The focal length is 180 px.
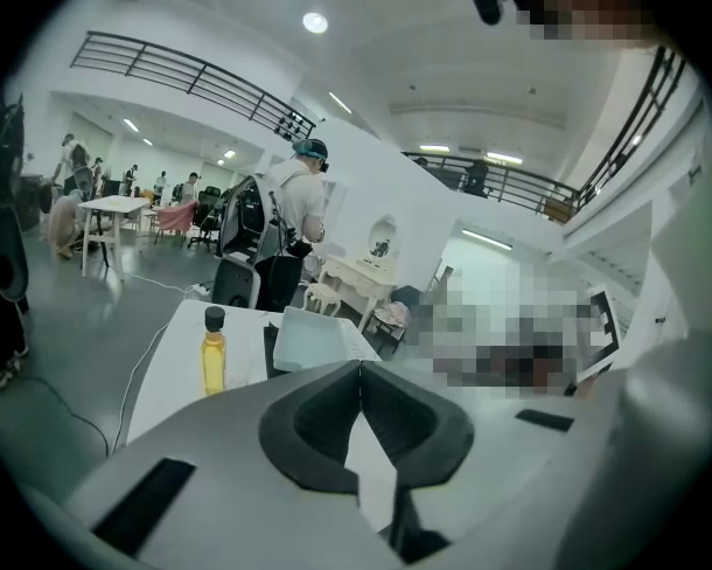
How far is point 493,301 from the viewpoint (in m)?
3.563

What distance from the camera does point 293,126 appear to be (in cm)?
332.0

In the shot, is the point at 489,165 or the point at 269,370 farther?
the point at 489,165

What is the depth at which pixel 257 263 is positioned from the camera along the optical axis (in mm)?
772

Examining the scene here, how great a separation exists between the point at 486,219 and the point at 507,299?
195.4 cm

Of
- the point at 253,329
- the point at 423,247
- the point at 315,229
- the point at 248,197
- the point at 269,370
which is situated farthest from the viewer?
the point at 423,247

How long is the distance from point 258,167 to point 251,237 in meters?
3.681

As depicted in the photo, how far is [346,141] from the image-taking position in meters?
2.865

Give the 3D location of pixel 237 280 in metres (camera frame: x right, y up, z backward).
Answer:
(-0.607, 0.016, -0.804)

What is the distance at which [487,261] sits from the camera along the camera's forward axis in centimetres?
364.8

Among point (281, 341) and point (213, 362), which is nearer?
point (213, 362)

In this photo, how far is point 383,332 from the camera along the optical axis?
2.369 meters

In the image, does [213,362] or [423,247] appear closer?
[213,362]

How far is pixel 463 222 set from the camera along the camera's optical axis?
3722mm

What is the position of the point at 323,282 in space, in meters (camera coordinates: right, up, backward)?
(-0.479, 0.042, -2.601)

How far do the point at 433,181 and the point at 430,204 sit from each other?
338mm

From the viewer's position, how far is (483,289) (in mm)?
3697

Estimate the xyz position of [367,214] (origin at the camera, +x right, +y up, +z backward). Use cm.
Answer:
(17.0, 107.6, -255.1)

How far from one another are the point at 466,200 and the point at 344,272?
3.086 meters

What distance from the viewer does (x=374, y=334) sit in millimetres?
2267

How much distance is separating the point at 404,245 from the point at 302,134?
419.0cm

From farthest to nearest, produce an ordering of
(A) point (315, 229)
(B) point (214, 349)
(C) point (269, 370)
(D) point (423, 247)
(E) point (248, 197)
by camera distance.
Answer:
(D) point (423, 247), (A) point (315, 229), (E) point (248, 197), (C) point (269, 370), (B) point (214, 349)

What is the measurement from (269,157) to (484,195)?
15.903 feet
